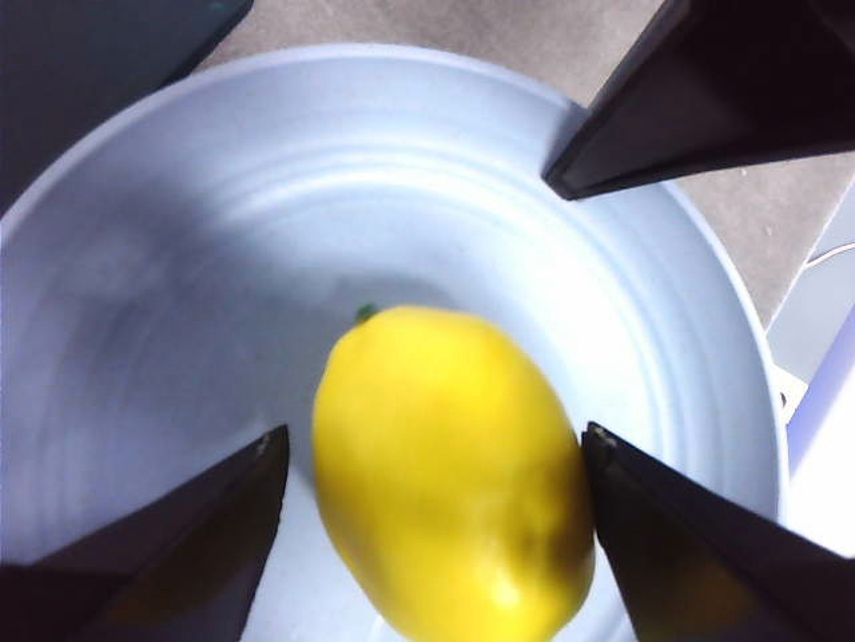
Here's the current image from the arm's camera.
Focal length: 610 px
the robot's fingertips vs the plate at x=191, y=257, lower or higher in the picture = lower
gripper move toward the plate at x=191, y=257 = 7.3cm left, then 2.7cm up, then 6.0cm forward
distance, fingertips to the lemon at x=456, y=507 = 2.3cm
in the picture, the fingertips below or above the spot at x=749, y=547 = above
